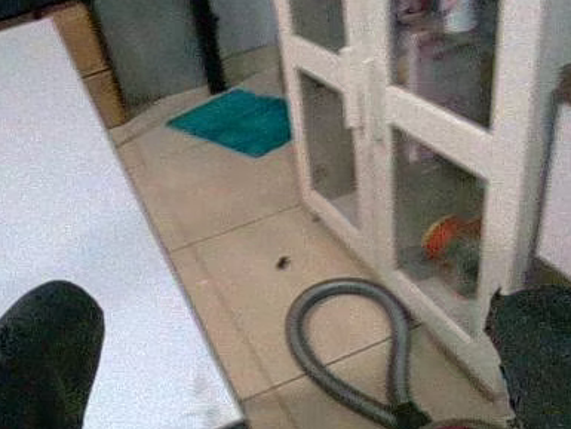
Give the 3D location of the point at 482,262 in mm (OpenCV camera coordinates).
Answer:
(269, 66, 834)

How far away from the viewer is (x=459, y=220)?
950 mm

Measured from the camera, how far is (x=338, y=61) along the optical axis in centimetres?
103.5

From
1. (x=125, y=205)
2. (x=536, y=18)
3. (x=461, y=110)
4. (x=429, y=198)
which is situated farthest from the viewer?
(x=429, y=198)

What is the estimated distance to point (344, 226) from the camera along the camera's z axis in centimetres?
125.4

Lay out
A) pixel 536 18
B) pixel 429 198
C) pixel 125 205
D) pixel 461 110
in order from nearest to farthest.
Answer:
pixel 125 205 < pixel 536 18 < pixel 461 110 < pixel 429 198

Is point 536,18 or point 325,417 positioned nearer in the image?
point 536,18

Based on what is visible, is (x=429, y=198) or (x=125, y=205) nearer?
(x=125, y=205)

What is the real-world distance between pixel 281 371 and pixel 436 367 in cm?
26.7

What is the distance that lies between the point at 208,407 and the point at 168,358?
0.03 meters

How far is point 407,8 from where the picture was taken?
84.9cm

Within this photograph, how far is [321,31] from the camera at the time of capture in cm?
111.4

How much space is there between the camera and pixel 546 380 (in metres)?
0.08

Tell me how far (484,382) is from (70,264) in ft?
2.63

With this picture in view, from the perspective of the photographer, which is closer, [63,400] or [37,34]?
[63,400]

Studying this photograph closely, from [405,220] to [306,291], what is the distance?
25.3 cm

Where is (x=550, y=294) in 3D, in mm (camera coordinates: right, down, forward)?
(39, 12, 90)

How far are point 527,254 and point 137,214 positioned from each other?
583 mm

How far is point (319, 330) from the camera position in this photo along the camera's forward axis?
1.13m

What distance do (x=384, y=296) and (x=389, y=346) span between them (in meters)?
0.10

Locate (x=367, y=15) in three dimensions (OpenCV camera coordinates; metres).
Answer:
(0.117, -0.287, 0.900)

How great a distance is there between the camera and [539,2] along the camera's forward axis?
59.5 centimetres

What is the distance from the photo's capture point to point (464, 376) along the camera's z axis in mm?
992
